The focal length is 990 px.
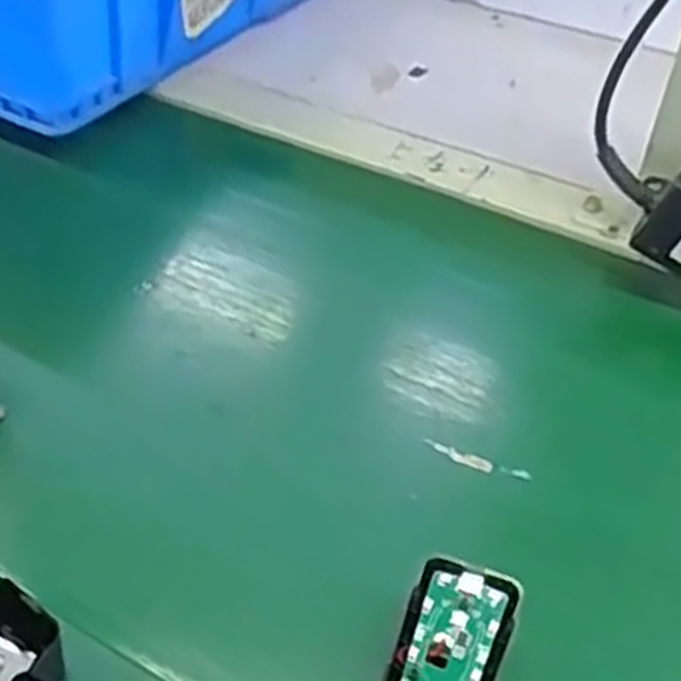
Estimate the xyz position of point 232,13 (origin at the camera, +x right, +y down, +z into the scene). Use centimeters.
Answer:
(-9.5, -27.7, 86.6)

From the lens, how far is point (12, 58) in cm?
71.5

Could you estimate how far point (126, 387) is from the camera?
56.3 cm

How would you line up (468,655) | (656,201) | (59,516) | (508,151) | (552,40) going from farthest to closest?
(552,40)
(508,151)
(656,201)
(59,516)
(468,655)

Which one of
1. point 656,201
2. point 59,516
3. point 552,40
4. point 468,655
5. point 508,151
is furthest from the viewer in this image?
point 552,40

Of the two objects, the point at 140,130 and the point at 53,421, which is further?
the point at 140,130

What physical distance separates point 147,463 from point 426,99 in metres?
0.41

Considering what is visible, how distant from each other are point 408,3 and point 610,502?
1.760ft

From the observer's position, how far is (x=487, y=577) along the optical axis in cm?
42.4

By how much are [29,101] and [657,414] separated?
487mm

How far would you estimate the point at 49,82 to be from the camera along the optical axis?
2.363 feet

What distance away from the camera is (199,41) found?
0.84 meters

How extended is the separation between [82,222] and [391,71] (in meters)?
0.28

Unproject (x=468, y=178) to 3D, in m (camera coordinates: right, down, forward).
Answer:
(0.086, -0.111, 0.712)

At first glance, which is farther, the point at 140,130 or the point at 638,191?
the point at 140,130

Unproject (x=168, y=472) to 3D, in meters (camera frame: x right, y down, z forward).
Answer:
(-0.100, 0.076, 0.563)

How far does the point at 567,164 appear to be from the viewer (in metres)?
0.73

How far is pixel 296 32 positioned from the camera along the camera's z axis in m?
0.90

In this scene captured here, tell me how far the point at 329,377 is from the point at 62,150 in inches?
12.84

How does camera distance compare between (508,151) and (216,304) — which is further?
(508,151)

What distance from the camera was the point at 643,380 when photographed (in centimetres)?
63.5

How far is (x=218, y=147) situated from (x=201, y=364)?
0.28 metres

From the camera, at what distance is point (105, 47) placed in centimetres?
72.5
